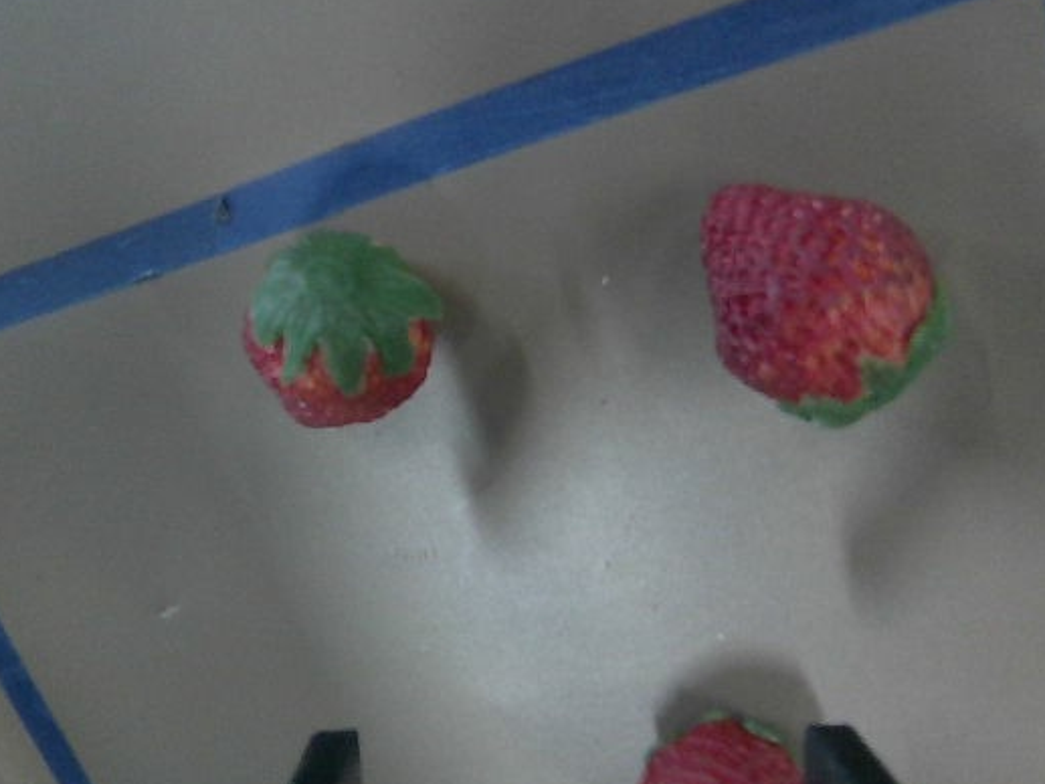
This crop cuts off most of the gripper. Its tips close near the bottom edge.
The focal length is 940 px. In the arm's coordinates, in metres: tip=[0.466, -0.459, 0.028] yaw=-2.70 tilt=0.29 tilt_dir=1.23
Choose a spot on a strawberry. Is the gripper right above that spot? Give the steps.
Strawberry: pixel (825, 296)
Going straight down, the gripper lands at: (599, 674)
Offset right in the picture ≈ 0.034 m
Offset up in the picture ≈ 0.083 m
Picture right, in the arm's axes = (cos(yaw), sin(yaw)) = (cos(-2.70), sin(-2.70)) = (-0.904, -0.427)
Picture up, in the arm's axes = (-sin(yaw), cos(yaw)) = (0.427, -0.904)
Move = offset right × picture right + offset up × picture up = 0.034 × (-0.904, -0.427) + 0.083 × (0.427, -0.904) = (0.005, -0.090) m
New position = tip + move = (0.466, -0.459) + (0.005, -0.090) = (0.471, -0.549) m
Distance to move = √(0.005² + (-0.090)²) = 0.090 m
Lined up (within 0.02 m)? 0.090 ≥ 0.02, so no
